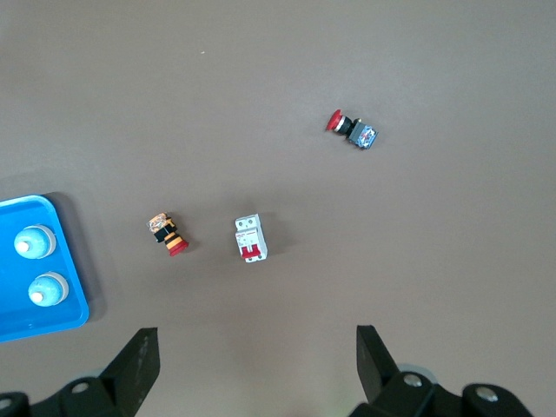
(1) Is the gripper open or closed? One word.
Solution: Open
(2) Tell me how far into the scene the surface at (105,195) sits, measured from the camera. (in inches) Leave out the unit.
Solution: 24.4
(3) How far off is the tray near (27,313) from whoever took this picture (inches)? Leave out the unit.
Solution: 26.4
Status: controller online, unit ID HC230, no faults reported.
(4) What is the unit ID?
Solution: The unit ID is HC230.
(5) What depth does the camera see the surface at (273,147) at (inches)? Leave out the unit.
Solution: 23.2
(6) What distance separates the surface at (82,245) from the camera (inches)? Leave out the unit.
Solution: 25.2
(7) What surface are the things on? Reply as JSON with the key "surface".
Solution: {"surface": "plain greyish-beige surface"}
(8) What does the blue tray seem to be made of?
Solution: Smooth plastic
